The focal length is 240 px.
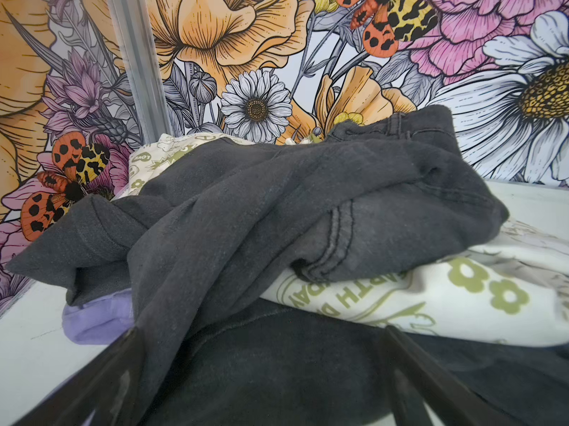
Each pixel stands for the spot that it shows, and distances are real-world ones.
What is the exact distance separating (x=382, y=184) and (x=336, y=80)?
32.1 centimetres

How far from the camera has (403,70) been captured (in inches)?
14.55

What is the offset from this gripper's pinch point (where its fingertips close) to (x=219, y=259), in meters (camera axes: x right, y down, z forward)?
(-0.019, -0.029, 0.007)

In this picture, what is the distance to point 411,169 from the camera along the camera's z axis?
5.39 inches

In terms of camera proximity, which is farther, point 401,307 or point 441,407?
point 401,307

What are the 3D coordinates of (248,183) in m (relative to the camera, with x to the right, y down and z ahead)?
(-0.019, -0.014, 0.120)

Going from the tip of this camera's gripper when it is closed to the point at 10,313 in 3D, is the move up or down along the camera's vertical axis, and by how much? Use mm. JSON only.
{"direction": "down", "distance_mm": 34}

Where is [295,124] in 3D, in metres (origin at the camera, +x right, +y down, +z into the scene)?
(0.018, -0.152, 0.433)

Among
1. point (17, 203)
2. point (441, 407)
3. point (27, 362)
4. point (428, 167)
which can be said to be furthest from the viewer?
point (17, 203)

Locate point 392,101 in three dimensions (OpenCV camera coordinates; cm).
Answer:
(17.1, -16.8, 39.6)

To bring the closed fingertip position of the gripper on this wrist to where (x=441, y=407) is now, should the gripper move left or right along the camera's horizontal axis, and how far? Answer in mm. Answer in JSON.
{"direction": "right", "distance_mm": 53}

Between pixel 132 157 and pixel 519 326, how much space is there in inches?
16.43

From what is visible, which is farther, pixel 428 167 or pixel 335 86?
pixel 335 86

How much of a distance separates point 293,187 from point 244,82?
352mm

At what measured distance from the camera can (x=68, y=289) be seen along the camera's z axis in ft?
0.61

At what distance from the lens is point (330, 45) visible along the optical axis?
0.36 meters

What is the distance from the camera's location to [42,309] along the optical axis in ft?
0.64

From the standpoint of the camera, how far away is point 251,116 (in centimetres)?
43.2

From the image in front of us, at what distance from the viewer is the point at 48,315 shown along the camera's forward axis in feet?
0.63

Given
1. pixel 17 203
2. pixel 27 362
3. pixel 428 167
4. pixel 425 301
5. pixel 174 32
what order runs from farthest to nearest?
1. pixel 174 32
2. pixel 17 203
3. pixel 27 362
4. pixel 428 167
5. pixel 425 301

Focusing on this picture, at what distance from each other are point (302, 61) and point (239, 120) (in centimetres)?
14.3

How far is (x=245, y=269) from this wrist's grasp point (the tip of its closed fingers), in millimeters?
28

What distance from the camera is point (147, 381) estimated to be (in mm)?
86

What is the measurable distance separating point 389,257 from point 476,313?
3.7 cm

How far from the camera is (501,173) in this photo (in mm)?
453

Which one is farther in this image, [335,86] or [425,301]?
[335,86]

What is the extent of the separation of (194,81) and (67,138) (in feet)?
0.70
